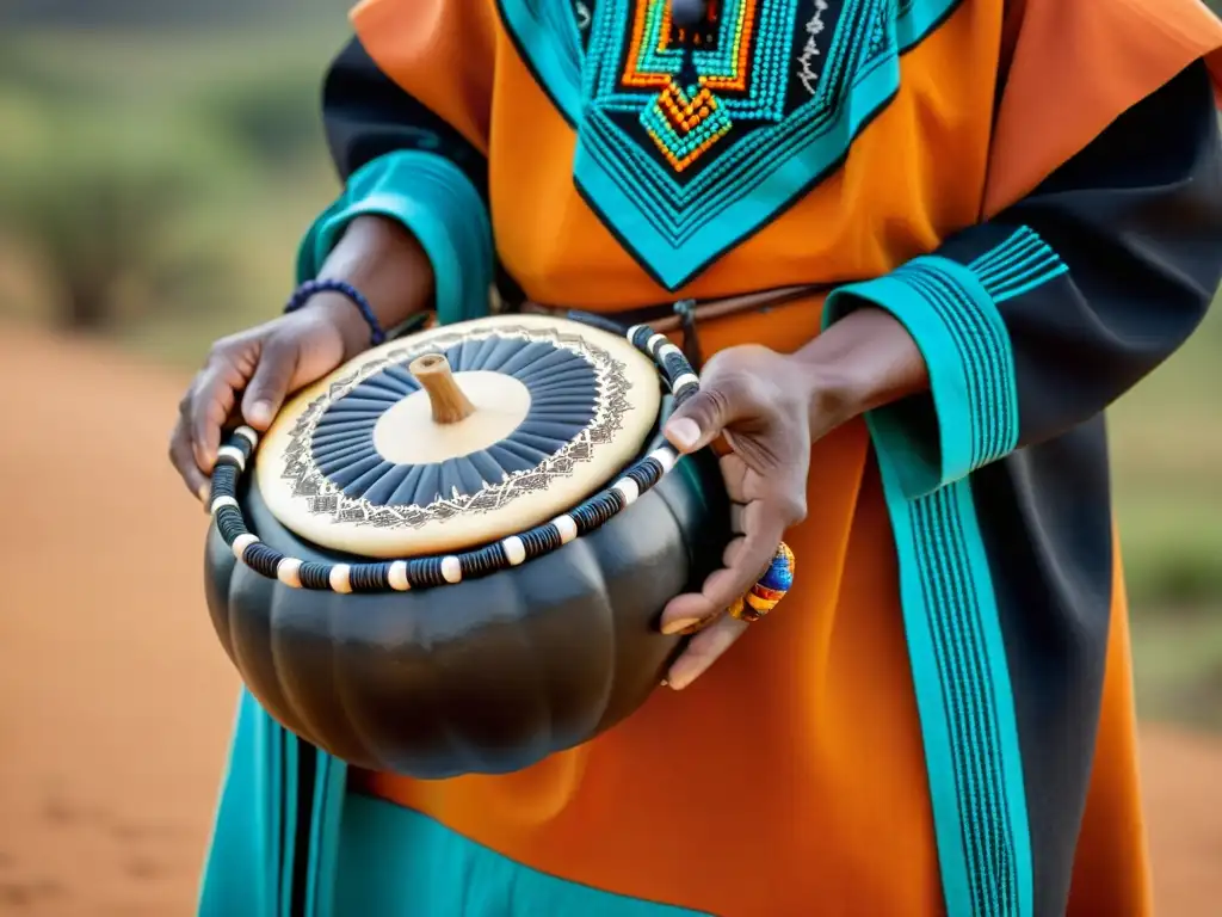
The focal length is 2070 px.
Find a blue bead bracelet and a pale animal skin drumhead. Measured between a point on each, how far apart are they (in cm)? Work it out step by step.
Blue bead bracelet: pixel (345, 291), depth ≈ 130.4 cm
Pale animal skin drumhead: pixel (477, 459), depth ≈ 108.0 cm
Offset in the image plane ≈ 14.4 cm
Depth offset = 130.4 − 108.0 = 22.4 cm
Straight-line distance = √(offset in the image plane² + depth offset²) = √(14.4² + 22.4²) = 26.6 cm
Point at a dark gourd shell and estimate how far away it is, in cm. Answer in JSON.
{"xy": [473, 641], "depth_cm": 102.5}
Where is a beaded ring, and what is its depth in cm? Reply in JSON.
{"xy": [460, 560], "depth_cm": 102.4}
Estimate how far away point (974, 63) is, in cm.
117.1
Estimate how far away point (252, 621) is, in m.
1.071
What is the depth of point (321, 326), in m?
1.261
